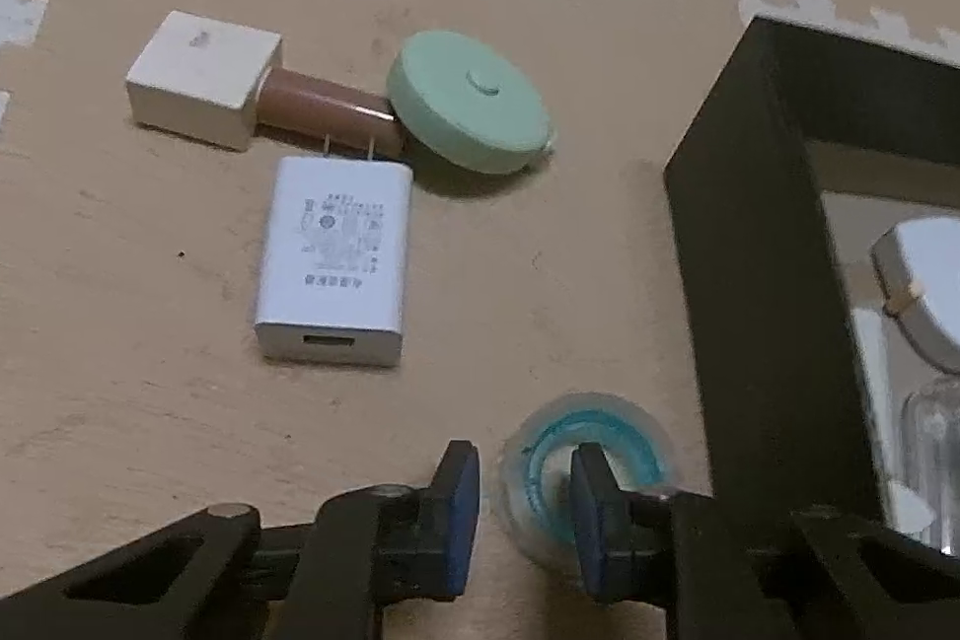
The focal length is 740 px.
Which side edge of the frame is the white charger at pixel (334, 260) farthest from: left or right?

Right

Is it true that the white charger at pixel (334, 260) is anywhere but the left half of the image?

No

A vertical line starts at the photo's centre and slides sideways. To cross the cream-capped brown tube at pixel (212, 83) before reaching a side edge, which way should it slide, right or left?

Left

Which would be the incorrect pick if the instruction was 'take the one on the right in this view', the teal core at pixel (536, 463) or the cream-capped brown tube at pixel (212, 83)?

The cream-capped brown tube

